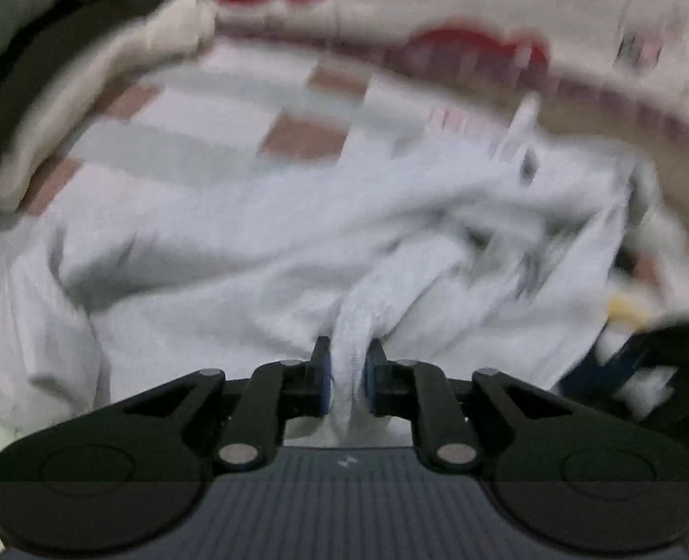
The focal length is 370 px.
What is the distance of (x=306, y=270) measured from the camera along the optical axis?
18.6 cm

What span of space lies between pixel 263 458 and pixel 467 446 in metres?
0.038

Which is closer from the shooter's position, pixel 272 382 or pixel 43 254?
pixel 272 382

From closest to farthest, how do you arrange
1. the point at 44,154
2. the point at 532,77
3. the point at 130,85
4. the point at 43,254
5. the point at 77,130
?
the point at 43,254, the point at 44,154, the point at 77,130, the point at 130,85, the point at 532,77

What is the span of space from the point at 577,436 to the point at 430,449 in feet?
0.101

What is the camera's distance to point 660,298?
1.013ft

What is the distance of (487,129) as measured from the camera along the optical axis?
41.1 cm

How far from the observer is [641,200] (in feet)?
1.095

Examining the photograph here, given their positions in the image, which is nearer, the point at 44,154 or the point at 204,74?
the point at 44,154

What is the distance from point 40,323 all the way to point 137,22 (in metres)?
0.351

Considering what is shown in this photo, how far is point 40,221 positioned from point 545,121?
0.602 metres

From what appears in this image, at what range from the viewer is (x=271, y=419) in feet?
0.240

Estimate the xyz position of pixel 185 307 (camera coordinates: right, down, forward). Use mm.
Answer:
(-78, 14, 173)

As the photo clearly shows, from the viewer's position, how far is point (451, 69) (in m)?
0.430

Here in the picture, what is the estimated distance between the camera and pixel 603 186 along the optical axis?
0.959 ft

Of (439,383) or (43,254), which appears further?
(43,254)

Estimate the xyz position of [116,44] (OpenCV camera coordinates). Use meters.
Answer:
(-0.230, -0.233, 0.269)

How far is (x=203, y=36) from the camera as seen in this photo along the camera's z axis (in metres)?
0.379

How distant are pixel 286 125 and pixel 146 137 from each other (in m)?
0.133

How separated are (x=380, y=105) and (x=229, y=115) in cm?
16.8

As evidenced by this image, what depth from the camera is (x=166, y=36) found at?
33.2 cm

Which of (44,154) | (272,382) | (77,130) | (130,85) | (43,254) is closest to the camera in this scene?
(272,382)

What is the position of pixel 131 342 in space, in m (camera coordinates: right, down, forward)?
(-0.107, 0.033, 0.166)
